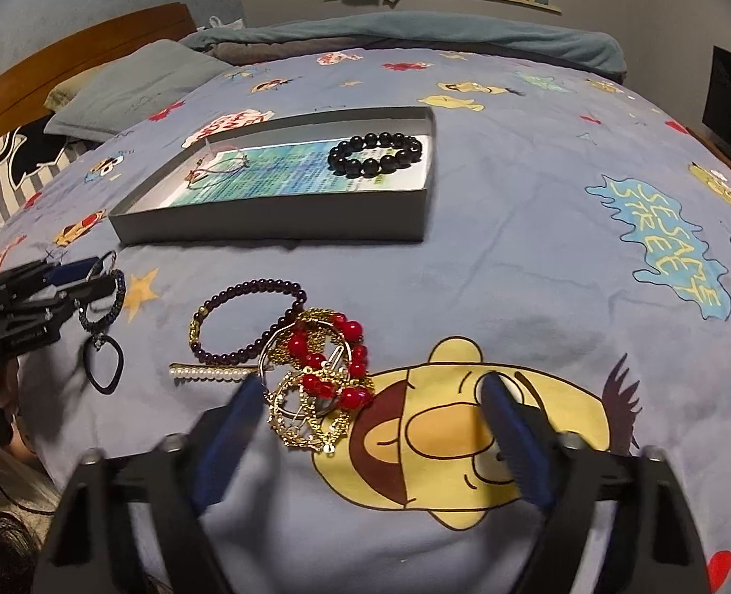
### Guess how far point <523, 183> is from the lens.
22.8 cm.

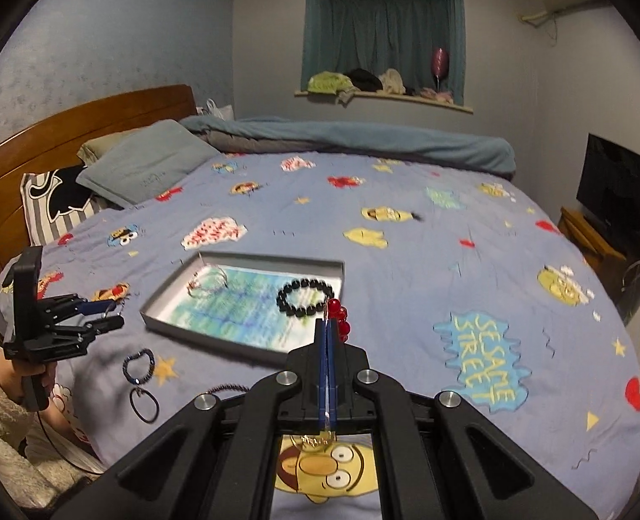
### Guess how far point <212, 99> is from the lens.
183.4 cm.

